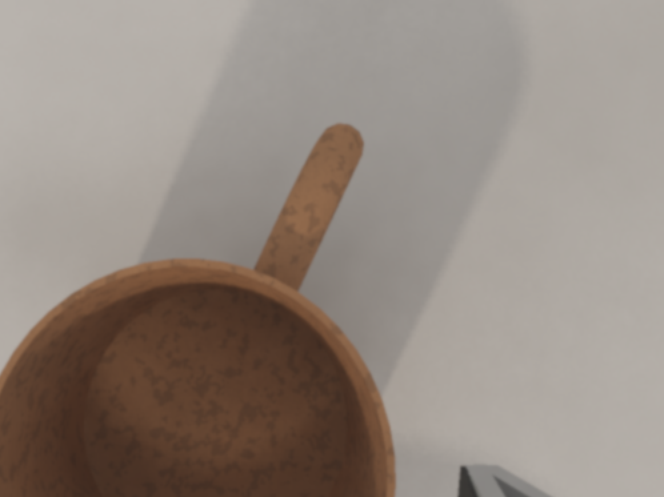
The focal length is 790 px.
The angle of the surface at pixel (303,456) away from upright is 90 deg.
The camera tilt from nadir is 5 deg.
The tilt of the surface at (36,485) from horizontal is 87 deg.
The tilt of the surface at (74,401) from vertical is 3 deg.
